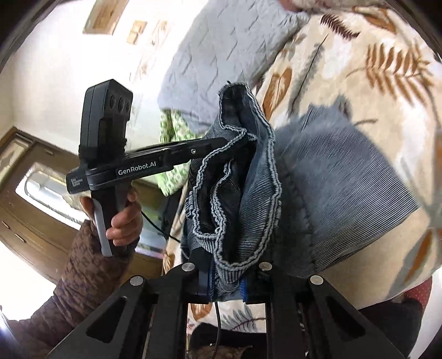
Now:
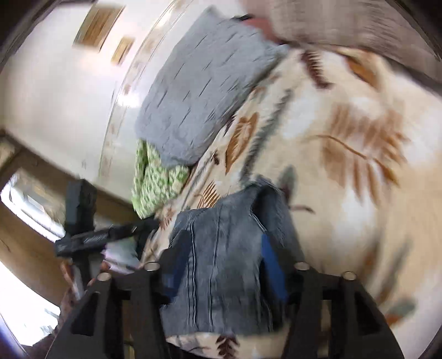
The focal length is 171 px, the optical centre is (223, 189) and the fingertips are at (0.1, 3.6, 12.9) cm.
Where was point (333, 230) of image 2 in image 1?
[400, 129]
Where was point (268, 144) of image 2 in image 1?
[309, 86]
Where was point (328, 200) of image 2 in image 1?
[385, 109]
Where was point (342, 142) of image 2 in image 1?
[378, 70]
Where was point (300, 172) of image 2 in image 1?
[350, 96]
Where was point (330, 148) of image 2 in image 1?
[371, 75]
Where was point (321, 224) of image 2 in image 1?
[387, 128]
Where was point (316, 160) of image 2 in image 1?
[361, 85]
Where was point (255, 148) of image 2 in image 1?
[296, 92]
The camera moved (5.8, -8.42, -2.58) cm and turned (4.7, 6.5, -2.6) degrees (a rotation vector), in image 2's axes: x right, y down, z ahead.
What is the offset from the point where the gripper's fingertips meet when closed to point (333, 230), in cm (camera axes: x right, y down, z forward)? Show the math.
Match in image 1: (400, 129)
Lens distortion: too large to triangulate
Depth ≈ 14.2 cm
Right of the camera ≈ 11.0 cm
Down from the camera ≈ 4.1 cm
From the fingertips = (right, down, depth) - fingertips = (11.0, 4.1, 14.2) - (0.1, 3.6, 12.9) = (10.9, 0.5, 1.3) cm
Between the fingers? no
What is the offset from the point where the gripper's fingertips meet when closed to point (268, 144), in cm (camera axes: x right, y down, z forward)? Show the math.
Match in image 1: (309, 86)
Lens distortion: too large to triangulate
Depth ≈ 31.6 cm
Right of the camera ≈ 8.6 cm
Down from the camera ≈ -8.8 cm
From the fingertips = (right, down, depth) - fingertips = (8.6, -8.8, 31.6) - (0.1, 3.6, 12.9) = (8.5, -12.4, 18.7) cm
Between the fingers? no
